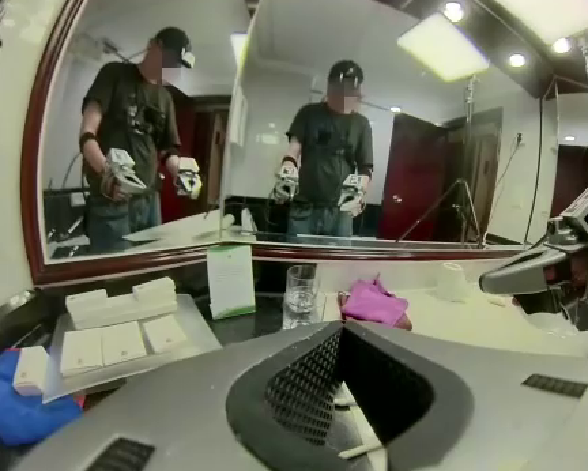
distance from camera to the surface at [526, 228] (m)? about 0.850 meters
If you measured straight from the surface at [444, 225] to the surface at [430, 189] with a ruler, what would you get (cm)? about 46.5 centimeters
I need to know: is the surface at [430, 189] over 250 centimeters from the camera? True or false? false
